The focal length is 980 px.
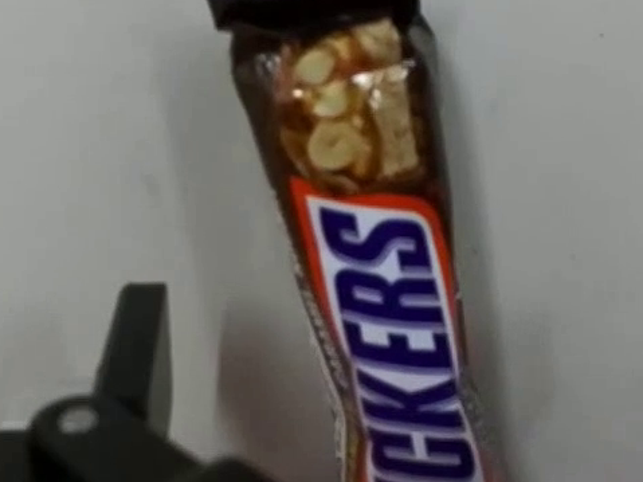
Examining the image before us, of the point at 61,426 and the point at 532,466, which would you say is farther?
the point at 532,466

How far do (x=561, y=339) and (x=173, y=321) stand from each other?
0.07 m

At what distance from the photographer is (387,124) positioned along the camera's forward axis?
0.528 ft

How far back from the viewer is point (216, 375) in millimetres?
187

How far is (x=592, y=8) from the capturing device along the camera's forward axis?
0.18 meters

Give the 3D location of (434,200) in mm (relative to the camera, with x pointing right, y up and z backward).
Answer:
(18, 7, -166)

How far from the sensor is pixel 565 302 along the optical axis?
18.9 cm

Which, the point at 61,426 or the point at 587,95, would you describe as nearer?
the point at 61,426

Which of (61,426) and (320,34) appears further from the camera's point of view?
(320,34)

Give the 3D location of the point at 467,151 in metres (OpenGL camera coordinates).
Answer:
(0.026, 0.016, -0.180)

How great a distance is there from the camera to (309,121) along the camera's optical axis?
0.527ft

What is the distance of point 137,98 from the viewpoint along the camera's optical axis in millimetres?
173

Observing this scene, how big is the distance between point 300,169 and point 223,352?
43 mm

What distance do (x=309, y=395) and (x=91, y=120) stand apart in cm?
6.6

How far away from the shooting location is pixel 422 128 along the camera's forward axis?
16.3 centimetres

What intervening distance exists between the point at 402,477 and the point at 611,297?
2.05 inches

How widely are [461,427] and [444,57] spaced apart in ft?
0.21

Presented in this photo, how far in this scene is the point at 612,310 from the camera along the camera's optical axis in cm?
19.0

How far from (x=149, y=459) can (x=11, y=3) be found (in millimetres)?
96

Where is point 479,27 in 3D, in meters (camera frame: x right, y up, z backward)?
(0.028, 0.038, -0.175)

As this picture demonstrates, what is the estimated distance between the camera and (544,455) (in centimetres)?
19.6
